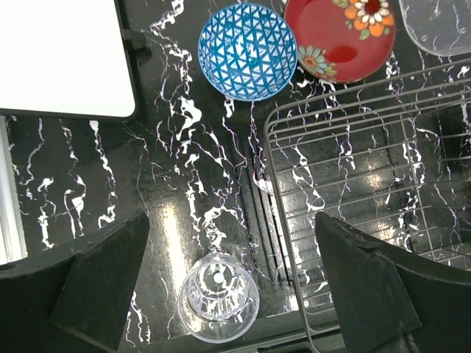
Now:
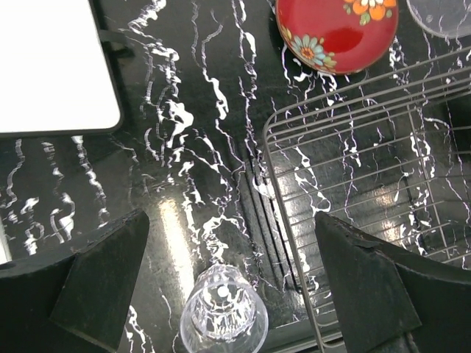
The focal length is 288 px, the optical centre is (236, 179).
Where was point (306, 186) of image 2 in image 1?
[303, 184]
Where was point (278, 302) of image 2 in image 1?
[270, 292]
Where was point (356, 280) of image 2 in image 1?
on the gripper
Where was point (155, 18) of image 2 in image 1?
[173, 22]
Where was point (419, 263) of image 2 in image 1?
on the gripper
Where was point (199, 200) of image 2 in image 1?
[201, 190]
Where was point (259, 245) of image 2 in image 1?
[255, 237]
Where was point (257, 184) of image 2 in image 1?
[257, 180]
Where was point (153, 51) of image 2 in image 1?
[169, 51]
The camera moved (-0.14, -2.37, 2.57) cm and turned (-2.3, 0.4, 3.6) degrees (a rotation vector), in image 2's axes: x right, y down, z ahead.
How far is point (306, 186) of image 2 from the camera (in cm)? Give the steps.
Match in image 1: (303, 184)
Lens distortion: small
Without the rotation = (303, 184) rotated by (2.3, -0.4, -3.6) degrees = (301, 168)
Shift in y = 168 - 186 = -18 px
Pixels from centre = 168 - 179 = -11 px
Depth = (focal length * move down - pixels from centre * move ahead) / shift = (288 * (-2.37) - (-11) * 2.57) / (-18) = (-682.56 - (-28.27)) / (-18) = -654.29 / (-18) = 36.3 cm
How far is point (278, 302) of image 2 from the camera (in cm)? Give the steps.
Match in image 1: (270, 292)
Lens distortion: small
Without the rotation = (270, 292) rotated by (2.3, -0.4, -3.6) degrees = (274, 277)
Shift in y = 277 - 302 = -25 px
Pixels from centre = 277 - 179 = 98 px
Depth = (focal length * move down - pixels from centre * move ahead) / shift = (288 * (-2.37) - 98 * 2.57) / (-25) = (-682.56 - 251.86) / (-25) = -934.42 / (-25) = 37.4 cm
